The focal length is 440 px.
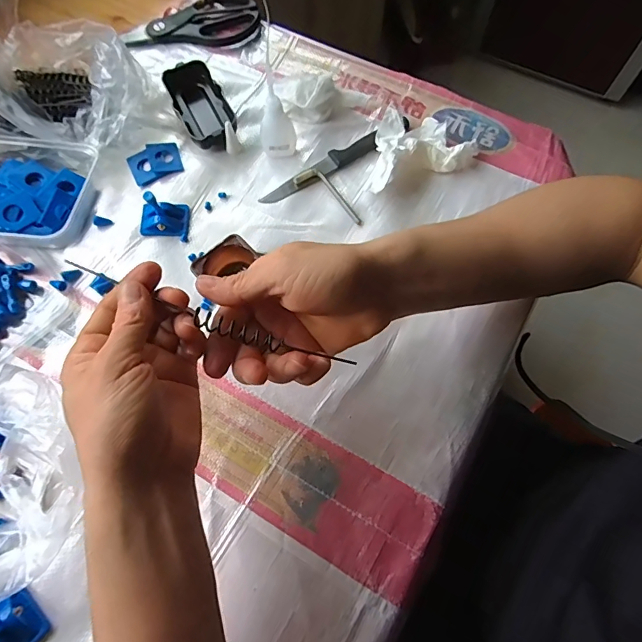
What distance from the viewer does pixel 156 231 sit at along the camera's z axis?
0.421 m

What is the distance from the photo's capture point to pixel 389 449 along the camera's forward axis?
34.1cm

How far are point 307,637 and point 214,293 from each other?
0.235 m

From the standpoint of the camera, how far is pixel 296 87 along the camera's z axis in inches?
17.98

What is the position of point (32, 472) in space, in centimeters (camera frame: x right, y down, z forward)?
(-22.3, 11.8, 33.8)

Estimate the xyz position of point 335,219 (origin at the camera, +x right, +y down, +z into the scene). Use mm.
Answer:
(15, -100, 428)

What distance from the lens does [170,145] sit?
0.463 m

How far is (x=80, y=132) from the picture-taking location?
0.446m

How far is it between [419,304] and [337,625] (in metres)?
0.224

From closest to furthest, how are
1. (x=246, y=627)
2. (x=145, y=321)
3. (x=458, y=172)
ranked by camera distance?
1. (x=145, y=321)
2. (x=246, y=627)
3. (x=458, y=172)

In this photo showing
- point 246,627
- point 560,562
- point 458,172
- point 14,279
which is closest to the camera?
point 246,627

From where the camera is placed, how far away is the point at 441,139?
44.5cm

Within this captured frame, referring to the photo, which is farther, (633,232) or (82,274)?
(82,274)

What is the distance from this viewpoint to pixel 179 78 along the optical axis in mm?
486

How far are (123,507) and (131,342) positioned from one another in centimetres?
8.5

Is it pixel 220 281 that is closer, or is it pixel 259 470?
pixel 220 281

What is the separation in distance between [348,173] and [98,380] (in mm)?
323

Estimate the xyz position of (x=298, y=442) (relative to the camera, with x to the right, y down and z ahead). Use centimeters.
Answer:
(-1.8, 9.6, 34.4)

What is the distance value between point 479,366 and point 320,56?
40.7 cm

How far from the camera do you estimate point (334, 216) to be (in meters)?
0.430

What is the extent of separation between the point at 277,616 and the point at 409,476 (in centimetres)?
13.2

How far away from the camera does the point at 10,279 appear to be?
0.396 meters

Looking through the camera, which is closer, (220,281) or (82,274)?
(220,281)
